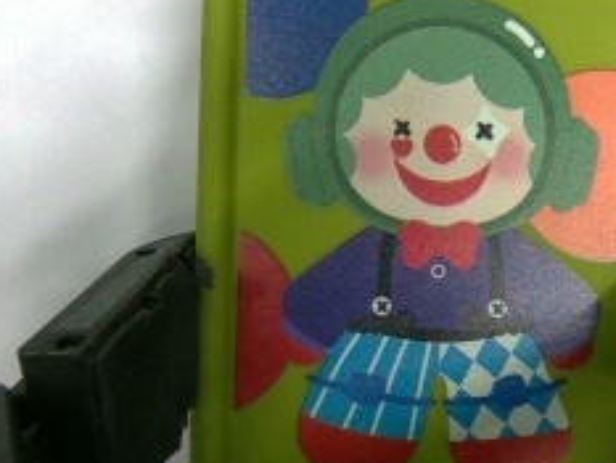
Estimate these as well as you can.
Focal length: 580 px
- which one is more distant point column 186, row 287 or point column 99, row 3
Tell me briefly.
- Farther: point column 99, row 3
- please estimate depth for point column 535, row 226
Answer in a sentence.
- It's 8.0 cm away.
- In terms of depth, which comes first from the camera: point column 524, row 1 or point column 170, row 1? Answer in a sentence.
- Point column 524, row 1 is closest.
- How long would a straight line from point column 186, row 287 to point column 99, row 3 be? Tell me briefly.
- Just about 7.7 cm.
- How far from the camera would you say point column 368, row 284 is? Answer in a sentence.
- It's 8.3 cm away.
- What distance is point column 474, row 421 from the camera at? Tell me briefly.
- Somewhere near 7.9 cm.
- Taking depth into account, what's the distance between point column 535, row 226 and point column 368, row 284? Tell me briefly.
- Around 2.6 cm, point to point.
- How far is point column 170, row 1 from point column 474, row 421? Tell me briefly.
- Close to 10.3 cm.
